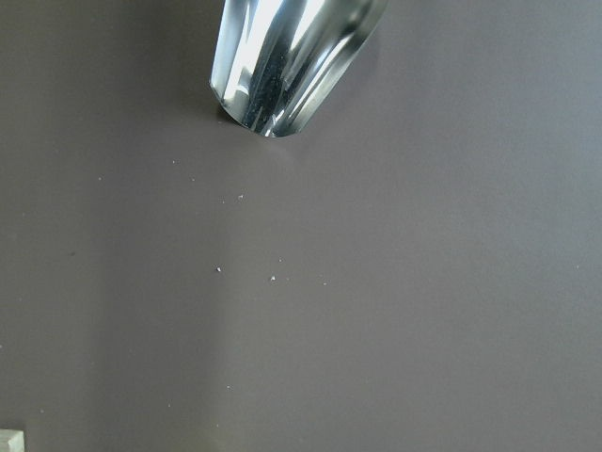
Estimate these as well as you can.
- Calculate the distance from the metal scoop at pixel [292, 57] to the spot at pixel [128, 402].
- 11 in.
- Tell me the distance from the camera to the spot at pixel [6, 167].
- 12 in.
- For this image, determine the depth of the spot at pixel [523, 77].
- 12 in.
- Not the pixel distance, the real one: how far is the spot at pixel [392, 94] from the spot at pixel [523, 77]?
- 4 in.
